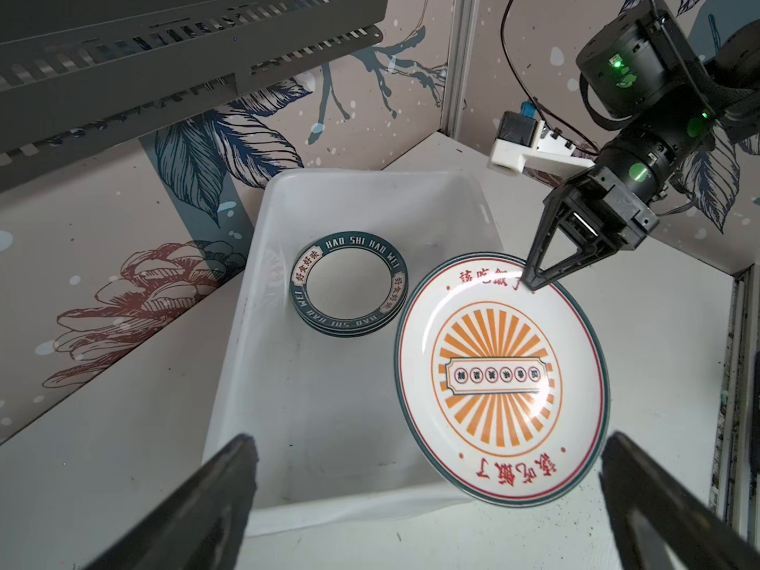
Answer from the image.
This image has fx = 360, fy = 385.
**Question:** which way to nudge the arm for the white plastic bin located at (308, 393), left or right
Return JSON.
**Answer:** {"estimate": "left"}

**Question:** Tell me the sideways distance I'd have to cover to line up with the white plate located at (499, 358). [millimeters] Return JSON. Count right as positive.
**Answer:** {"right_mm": 62}

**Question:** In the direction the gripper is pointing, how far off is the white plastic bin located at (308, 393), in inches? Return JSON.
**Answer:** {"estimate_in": 11.1}

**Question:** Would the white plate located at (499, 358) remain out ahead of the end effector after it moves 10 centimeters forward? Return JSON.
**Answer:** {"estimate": true}

